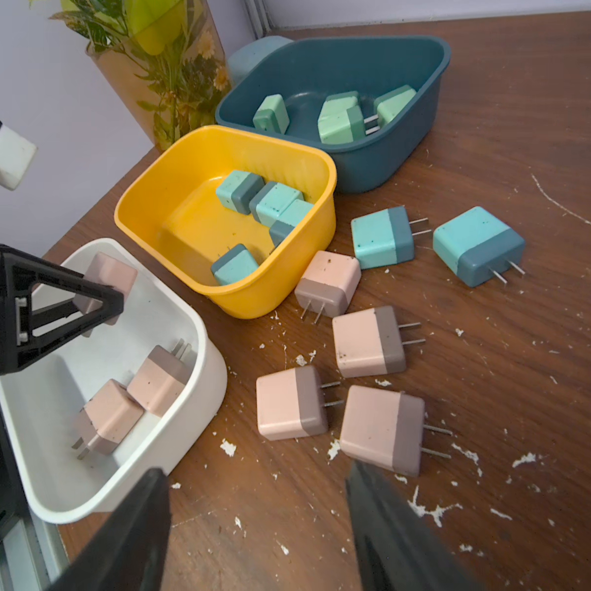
(1) How far should you strafe to line up with the yellow bin at (x=172, y=214)? (in centimeters) Reply in plain English.
Solution: The off-center distance of the yellow bin at (x=172, y=214) from the gripper centerline is 10.7 centimetres left.
(2) How far past the fingertips, in the pointing direction, is the yellow bin at (x=172, y=214)? (in centimeters) Reply in plain English.
Solution: Only counting the approach direction, the yellow bin at (x=172, y=214) is forward of the fingertip plane by 39.1 centimetres.
